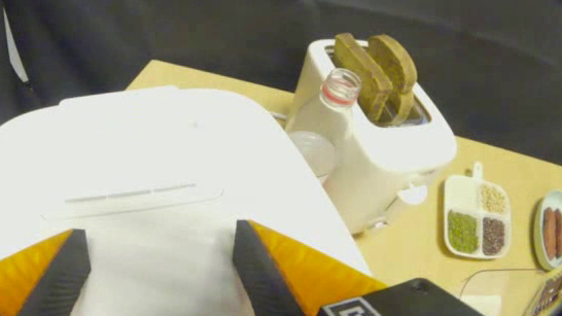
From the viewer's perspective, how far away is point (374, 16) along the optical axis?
1.691 ft

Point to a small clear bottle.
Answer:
(332,108)

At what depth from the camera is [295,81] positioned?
63.5 centimetres

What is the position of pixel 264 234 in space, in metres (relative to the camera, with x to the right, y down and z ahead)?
(-0.006, 0.041, 0.155)

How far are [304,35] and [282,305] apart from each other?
0.536 metres

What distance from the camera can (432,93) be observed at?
2.090 feet

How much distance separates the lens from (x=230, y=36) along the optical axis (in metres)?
0.554

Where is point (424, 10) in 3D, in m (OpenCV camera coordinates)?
(0.282, -0.262, 0.499)

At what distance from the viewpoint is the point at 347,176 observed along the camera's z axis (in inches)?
14.53

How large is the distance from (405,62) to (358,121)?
0.318 ft

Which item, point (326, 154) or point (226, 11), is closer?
point (326, 154)

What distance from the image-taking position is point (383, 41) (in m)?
0.374

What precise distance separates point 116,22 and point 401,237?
671mm

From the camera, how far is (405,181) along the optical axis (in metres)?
0.343

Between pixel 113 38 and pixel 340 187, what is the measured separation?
20.85 inches

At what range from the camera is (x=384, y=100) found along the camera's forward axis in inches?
14.23

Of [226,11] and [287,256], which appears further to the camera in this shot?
[226,11]

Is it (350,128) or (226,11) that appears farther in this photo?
(226,11)
